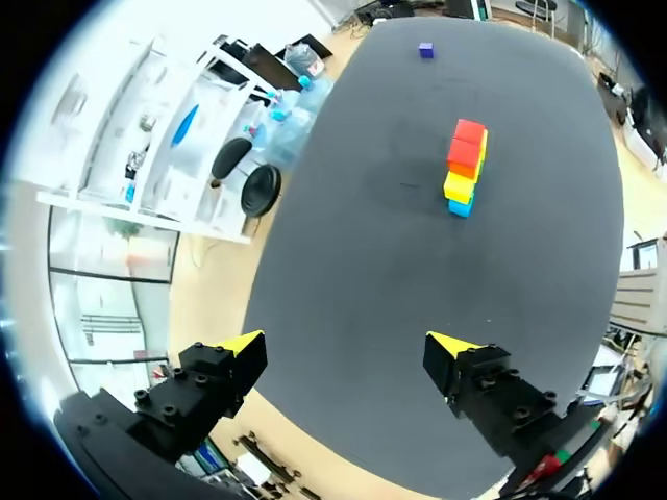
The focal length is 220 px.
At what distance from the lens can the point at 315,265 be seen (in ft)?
1.28

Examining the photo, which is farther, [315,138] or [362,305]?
[315,138]

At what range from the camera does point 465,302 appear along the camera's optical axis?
10.50 inches

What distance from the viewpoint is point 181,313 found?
2.21 m

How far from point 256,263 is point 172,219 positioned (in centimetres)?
71.4

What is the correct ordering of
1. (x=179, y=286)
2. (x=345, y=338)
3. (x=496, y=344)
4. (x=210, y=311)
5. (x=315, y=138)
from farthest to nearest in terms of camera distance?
1. (x=179, y=286)
2. (x=210, y=311)
3. (x=315, y=138)
4. (x=345, y=338)
5. (x=496, y=344)

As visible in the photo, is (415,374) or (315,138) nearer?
(415,374)

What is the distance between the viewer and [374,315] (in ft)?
1.08

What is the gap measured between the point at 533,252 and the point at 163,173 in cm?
181.3

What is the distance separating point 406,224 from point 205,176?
4.250ft

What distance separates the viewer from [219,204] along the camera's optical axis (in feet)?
4.21

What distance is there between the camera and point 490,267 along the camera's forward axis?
255mm

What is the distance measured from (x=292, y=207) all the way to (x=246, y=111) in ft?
4.64

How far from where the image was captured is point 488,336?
0.24 m

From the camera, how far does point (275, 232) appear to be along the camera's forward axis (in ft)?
1.47

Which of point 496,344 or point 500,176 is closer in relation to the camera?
point 496,344

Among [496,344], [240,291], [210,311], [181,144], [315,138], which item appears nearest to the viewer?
[496,344]

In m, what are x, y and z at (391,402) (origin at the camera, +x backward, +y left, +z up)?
(-0.291, -0.077, -0.239)

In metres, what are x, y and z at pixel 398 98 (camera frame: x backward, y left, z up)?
(-0.353, -0.111, 0.317)

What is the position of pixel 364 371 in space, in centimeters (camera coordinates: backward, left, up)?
(-32.1, -3.3, -19.0)

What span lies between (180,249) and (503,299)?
328.4cm

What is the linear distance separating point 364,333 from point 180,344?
10.296 feet

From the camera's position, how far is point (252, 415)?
1404 mm
